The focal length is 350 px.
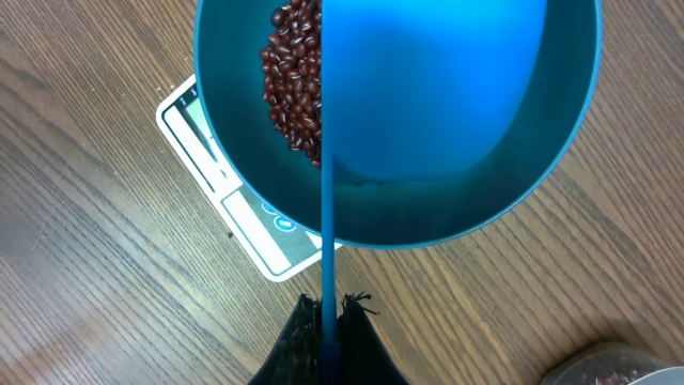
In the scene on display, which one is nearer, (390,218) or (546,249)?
(390,218)

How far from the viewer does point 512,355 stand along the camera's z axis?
0.846ft

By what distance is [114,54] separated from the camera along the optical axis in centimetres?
25.4

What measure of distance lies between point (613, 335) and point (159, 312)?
345mm

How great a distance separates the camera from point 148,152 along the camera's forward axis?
10.25 inches

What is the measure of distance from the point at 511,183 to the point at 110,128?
10.83 inches

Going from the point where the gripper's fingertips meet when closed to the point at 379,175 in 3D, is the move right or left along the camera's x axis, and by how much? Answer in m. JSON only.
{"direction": "right", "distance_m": 0.022}

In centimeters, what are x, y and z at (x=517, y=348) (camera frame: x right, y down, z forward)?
(13.4, 11.8, 25.7)

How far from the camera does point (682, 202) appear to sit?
23.6 cm

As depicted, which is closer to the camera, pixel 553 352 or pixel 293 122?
pixel 293 122

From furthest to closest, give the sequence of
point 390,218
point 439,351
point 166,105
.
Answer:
1. point 439,351
2. point 166,105
3. point 390,218

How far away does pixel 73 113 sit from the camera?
26.1 centimetres

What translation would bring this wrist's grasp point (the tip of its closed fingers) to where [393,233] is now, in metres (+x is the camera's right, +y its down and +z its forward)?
(0.026, -0.015, 0.066)

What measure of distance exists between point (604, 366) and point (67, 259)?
0.397 m

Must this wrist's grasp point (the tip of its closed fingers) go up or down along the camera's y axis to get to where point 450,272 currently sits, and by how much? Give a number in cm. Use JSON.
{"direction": "down", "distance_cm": 2.5}

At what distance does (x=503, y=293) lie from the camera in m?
0.253

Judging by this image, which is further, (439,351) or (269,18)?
(439,351)

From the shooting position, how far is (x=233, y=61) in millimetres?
174

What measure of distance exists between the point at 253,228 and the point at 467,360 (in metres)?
0.189

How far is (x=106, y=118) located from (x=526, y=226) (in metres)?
0.320

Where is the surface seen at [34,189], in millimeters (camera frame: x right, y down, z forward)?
(-240, -1, 271)

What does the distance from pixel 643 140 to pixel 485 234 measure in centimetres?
12.2

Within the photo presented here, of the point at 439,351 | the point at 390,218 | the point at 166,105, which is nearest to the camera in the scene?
the point at 390,218

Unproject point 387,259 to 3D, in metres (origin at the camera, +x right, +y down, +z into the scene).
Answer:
(0.036, 0.051, 0.256)

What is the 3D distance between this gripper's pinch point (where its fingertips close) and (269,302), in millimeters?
188

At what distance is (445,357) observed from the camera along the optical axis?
26.2 cm

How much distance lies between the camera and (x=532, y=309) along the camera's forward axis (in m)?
0.253
